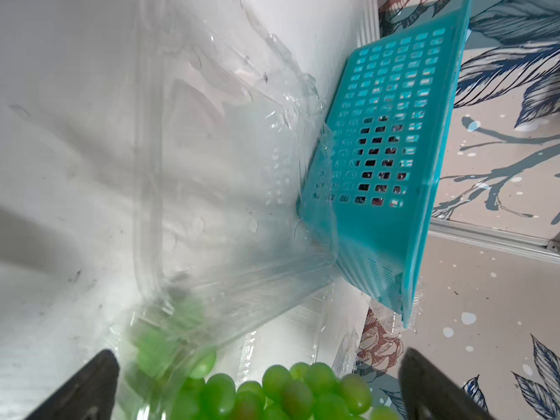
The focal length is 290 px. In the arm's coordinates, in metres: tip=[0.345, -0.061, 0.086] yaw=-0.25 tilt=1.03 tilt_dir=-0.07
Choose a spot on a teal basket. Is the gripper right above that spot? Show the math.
Teal basket: pixel (390, 112)
Going straight down, the gripper lands at: (123, 291)
Gap right in the image ≈ 0.218 m
Gap up in the image ≈ 0.066 m
Image right, in the arm's axes = (cos(yaw), sin(yaw)) = (cos(-0.25), sin(-0.25)) = (0.969, -0.247)
Image up, in the arm's axes = (-sin(yaw), cos(yaw)) = (0.247, 0.969)
Move = gap right × image right + gap up × image up = 0.218 × (0.969, -0.247) + 0.066 × (0.247, 0.969) = (0.228, 0.010) m
Target = tip + move = (0.345, -0.061) + (0.228, 0.010) = (0.573, -0.051) m
Distance to move = √(0.228² + 0.010²) = 0.228 m
Lined up (within 0.02 m)? 0.228 ≥ 0.02, so no
